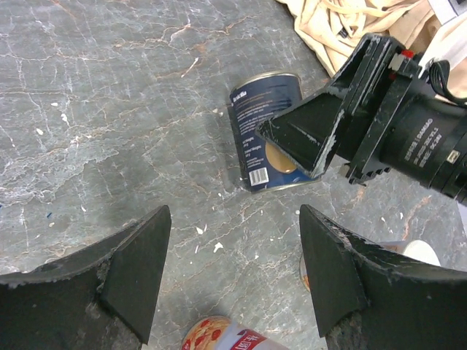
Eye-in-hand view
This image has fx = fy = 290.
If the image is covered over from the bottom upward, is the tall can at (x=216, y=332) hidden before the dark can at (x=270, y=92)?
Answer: Yes.
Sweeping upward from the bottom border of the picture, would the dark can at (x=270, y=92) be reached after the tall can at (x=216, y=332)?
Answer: Yes.
